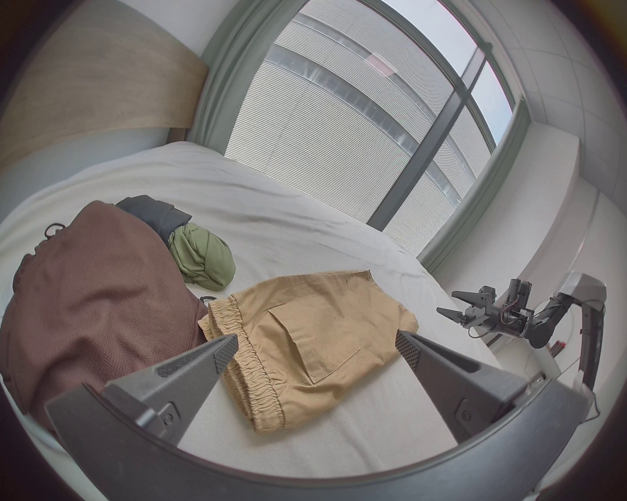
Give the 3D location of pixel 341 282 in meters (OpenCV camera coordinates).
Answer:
(0.072, 0.082, 0.426)

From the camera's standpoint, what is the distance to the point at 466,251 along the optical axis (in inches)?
60.59

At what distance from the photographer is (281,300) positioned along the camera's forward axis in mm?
257

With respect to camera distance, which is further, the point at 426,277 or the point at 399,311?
the point at 426,277

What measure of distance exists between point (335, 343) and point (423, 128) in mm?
1737

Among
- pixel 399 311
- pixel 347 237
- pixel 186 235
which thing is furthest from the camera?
pixel 347 237

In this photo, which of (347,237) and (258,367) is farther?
(347,237)

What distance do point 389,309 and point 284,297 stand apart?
293 millimetres

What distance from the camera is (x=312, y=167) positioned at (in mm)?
1145

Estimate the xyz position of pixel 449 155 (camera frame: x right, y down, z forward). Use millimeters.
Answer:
(1251, -882, 1164)

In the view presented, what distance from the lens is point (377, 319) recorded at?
352mm

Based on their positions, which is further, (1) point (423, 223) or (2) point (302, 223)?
(1) point (423, 223)

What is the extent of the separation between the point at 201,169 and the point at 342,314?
0.698 metres

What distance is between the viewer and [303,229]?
57.7cm

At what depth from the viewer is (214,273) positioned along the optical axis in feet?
0.779

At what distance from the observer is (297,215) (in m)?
0.670

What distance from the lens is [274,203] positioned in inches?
25.35

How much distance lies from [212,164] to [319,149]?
744 millimetres

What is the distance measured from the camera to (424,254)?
1659mm

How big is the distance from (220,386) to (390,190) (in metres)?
1.635

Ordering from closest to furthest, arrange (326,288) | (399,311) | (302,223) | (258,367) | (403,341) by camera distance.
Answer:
(403,341), (258,367), (326,288), (399,311), (302,223)

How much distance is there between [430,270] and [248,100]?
236.8cm

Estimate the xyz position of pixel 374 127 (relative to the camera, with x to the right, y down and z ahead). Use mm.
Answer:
(460, -928, 1052)
